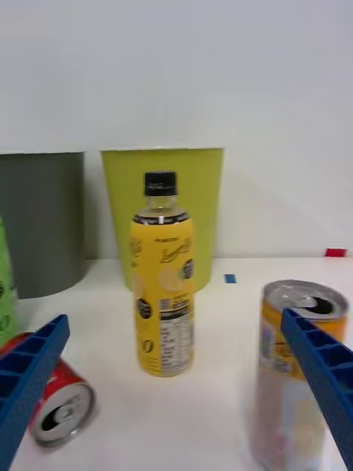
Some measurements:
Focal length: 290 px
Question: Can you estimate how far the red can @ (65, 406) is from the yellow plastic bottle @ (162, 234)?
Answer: 6.3 inches

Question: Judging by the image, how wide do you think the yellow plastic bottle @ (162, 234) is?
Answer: 2.3 inches

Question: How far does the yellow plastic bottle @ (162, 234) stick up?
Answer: 8.0 inches

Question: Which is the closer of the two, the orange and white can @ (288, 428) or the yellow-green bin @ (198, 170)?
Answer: The orange and white can

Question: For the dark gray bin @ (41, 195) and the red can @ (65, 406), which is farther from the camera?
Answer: The dark gray bin

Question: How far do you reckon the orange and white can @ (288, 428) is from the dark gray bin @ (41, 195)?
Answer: 15.9 inches

